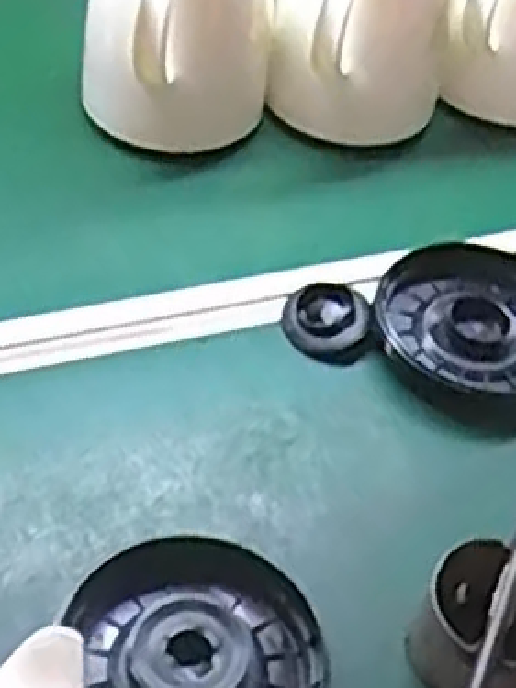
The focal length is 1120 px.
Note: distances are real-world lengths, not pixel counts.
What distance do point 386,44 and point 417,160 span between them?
0.110 meters

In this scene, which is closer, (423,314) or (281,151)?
(423,314)

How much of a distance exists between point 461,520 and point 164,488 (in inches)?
7.04

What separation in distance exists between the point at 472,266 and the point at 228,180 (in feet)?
0.659

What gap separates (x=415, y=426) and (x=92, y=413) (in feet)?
0.670

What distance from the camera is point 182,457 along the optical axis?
2.195 ft

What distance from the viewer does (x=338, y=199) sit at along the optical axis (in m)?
0.883

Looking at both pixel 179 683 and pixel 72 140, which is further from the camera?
pixel 72 140

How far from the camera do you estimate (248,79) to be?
0.841m

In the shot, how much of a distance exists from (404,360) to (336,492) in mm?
112

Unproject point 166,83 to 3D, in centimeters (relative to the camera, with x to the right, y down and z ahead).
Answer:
(-6.6, -18.5, 80.0)

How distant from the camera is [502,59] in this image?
88.6 centimetres

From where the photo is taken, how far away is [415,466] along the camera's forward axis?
2.294 ft

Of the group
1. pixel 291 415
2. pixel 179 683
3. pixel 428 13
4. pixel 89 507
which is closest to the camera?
pixel 179 683

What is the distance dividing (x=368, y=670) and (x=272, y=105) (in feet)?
1.422

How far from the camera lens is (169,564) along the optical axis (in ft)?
1.975

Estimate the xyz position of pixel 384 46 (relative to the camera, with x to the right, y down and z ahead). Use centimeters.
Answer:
(9.3, -22.0, 84.0)

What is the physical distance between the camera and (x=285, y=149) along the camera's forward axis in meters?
0.883

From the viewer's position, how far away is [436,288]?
30.63 inches

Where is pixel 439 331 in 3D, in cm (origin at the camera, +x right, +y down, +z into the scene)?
(12.2, -0.8, 76.2)

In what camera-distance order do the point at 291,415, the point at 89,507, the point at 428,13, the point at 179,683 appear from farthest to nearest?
the point at 428,13 → the point at 291,415 → the point at 89,507 → the point at 179,683

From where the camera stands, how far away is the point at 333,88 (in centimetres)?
82.5

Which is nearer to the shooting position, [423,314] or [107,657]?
[107,657]
